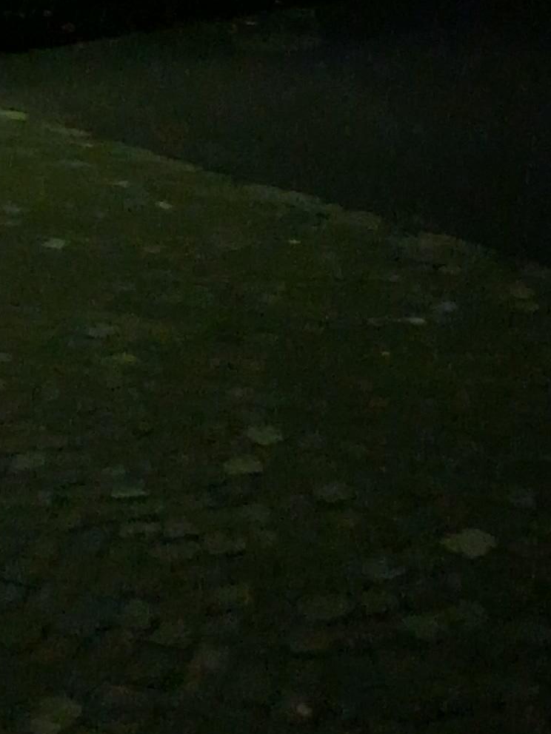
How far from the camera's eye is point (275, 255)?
4.14 metres

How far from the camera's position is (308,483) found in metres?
2.70

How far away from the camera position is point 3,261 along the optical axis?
4.19 meters

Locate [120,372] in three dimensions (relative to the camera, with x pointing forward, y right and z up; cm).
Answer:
(329, -43, -1)

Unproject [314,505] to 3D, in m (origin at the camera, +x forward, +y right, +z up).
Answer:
(2.62, 0.09, -0.31)

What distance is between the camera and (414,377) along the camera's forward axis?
320 centimetres

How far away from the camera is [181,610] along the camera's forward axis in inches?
90.2

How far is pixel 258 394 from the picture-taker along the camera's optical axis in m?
3.13

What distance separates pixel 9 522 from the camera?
8.52 feet

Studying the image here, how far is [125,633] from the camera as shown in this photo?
2.23m

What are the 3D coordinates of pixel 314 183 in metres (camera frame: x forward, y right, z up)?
(4.92, 0.16, 0.76)

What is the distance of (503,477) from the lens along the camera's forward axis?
2.70m
